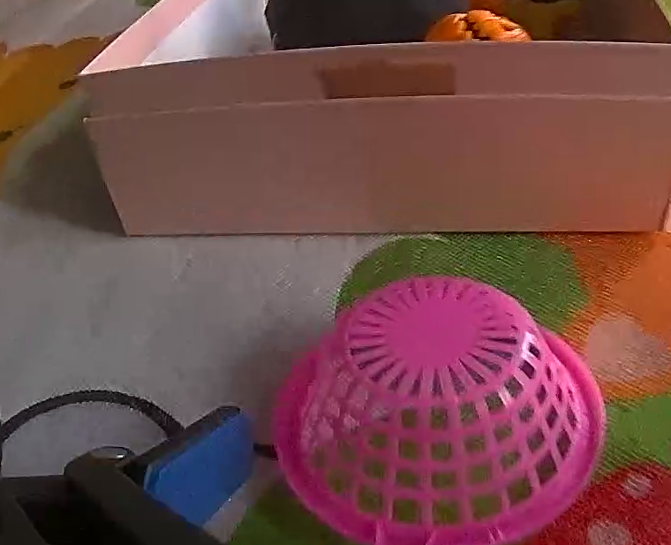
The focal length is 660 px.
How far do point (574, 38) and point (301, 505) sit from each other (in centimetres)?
23.0

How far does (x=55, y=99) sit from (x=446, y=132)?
28.1cm

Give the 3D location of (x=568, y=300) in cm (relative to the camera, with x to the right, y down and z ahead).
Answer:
(6.9, 0.9, 18.7)

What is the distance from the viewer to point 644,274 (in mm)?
190

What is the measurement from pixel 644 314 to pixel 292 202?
0.118 m

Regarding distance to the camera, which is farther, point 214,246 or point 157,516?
point 214,246

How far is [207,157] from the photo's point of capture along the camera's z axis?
0.213 metres

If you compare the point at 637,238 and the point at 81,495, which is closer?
the point at 81,495

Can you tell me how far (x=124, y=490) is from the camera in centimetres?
8.3

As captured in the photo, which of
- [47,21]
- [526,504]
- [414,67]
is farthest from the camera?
[47,21]

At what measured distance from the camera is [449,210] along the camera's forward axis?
21.0 cm

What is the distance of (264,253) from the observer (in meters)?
0.227

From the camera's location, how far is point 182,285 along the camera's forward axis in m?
0.222

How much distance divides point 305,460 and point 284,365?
0.172 feet

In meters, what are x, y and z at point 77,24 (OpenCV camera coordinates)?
(-0.220, -0.197, 0.485)

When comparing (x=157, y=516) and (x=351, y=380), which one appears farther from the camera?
(x=351, y=380)

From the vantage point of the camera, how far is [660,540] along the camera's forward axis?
5.02 inches

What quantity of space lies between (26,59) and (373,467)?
43.7 cm

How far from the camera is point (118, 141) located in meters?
0.215

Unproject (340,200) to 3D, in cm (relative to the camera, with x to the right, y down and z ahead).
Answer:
(0.1, -2.4, 21.5)

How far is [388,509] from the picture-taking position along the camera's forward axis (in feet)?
0.403

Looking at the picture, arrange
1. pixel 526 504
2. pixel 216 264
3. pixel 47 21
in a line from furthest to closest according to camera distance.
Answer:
pixel 47 21 > pixel 216 264 > pixel 526 504
